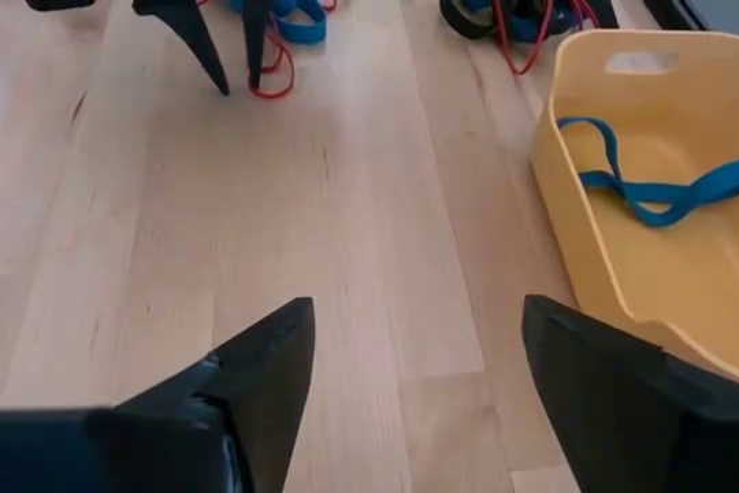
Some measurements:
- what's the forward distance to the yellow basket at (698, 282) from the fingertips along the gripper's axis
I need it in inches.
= 5.8
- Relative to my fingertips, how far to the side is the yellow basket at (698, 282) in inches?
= right 7.4
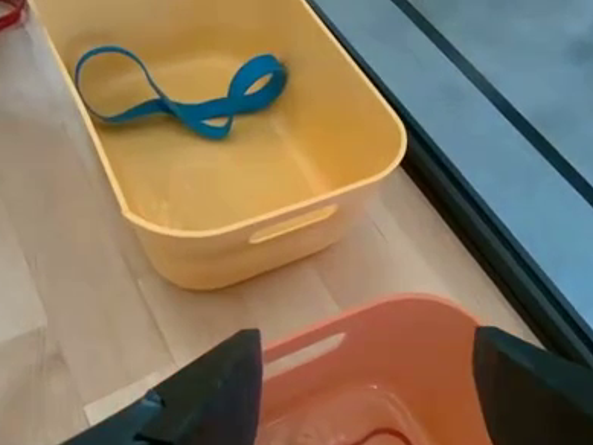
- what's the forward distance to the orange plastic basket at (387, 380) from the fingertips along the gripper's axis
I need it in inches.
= 4.7
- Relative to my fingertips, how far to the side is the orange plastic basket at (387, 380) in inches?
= right 1.0
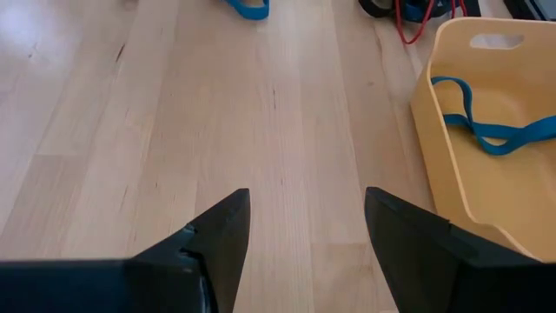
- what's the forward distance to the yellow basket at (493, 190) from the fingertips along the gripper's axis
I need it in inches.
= 5.0
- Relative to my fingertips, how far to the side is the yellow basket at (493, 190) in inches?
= right 7.2
